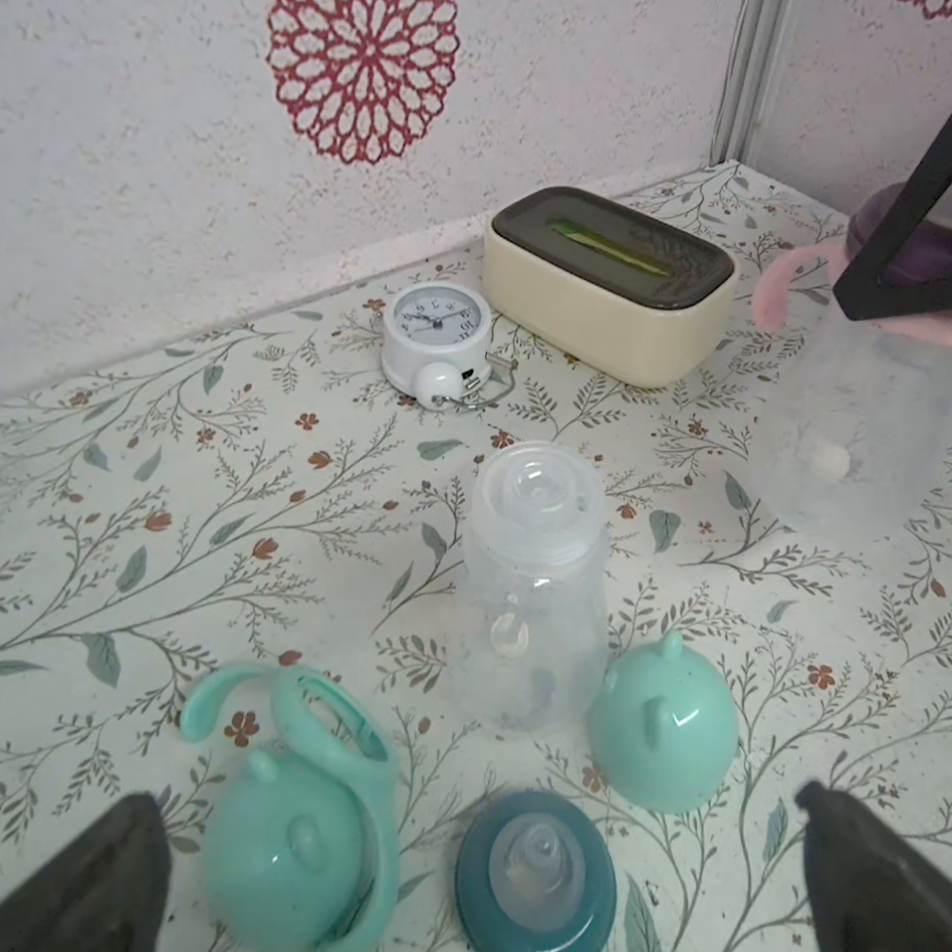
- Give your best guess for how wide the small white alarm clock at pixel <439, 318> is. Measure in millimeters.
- 77 mm.
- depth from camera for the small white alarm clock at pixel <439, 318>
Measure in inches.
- 20 in.
